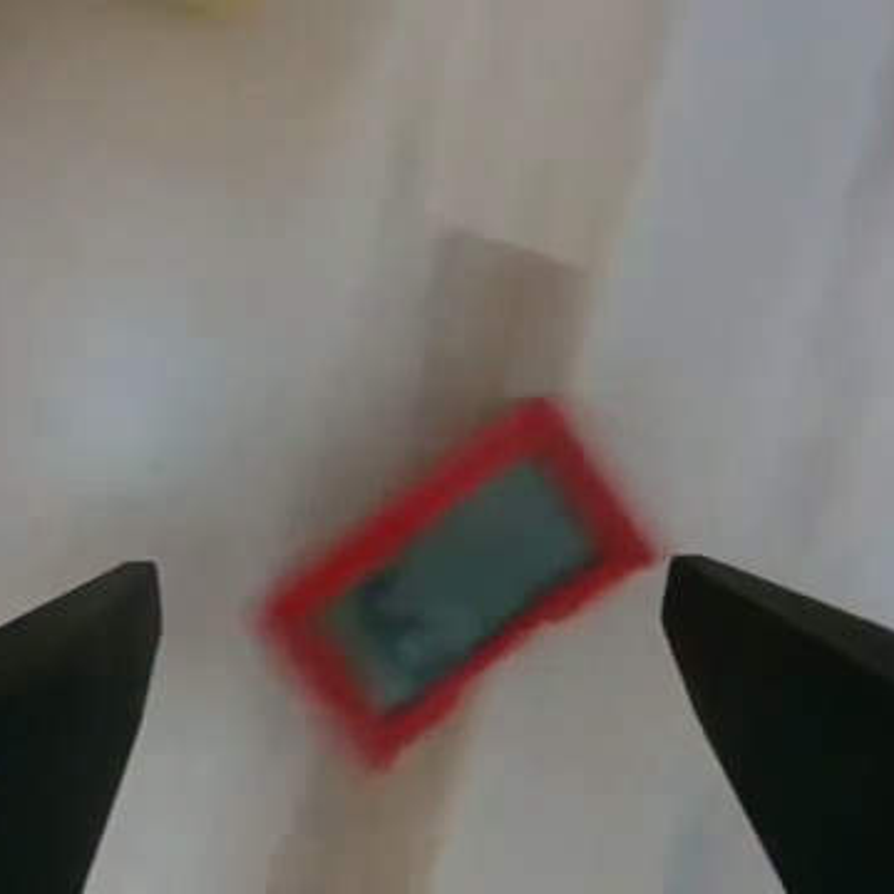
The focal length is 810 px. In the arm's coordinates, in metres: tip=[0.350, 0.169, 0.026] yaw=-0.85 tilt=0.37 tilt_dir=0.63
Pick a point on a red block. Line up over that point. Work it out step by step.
Red block: pixel (458, 577)
Where the gripper would land: (400, 563)
Error right in the picture ≈ 0.011 m
Error up in the picture ≈ -0.003 m
Picture right, in the arm's axes = (cos(yaw), sin(yaw)) = (cos(-0.85), sin(-0.85)) = (0.660, -0.751)
Picture up, in the arm's axes = (-sin(yaw), cos(yaw)) = (0.751, 0.660)
Move = error right × picture right + error up × picture up = 0.011 × (0.660, -0.751) + (-0.003) × (0.751, 0.660) = (0.005, -0.010) m
Target = tip + move = (0.350, 0.169) + (0.005, -0.010) = (0.355, 0.159) m
Distance to move = √(0.005² + (-0.010)²) = 0.011 m
Lined up before the move (within 0.02 m)? 0.011 < 0.02, so yes
